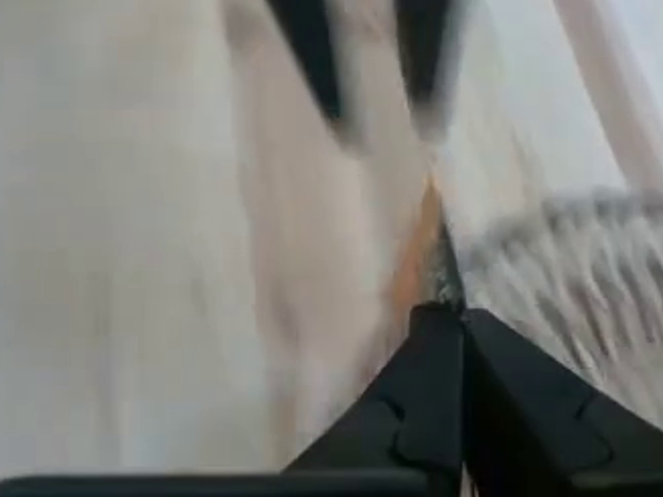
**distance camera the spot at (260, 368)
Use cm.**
21 cm

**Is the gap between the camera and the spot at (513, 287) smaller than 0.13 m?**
no

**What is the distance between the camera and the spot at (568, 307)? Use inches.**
10 in

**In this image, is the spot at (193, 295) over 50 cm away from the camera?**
no

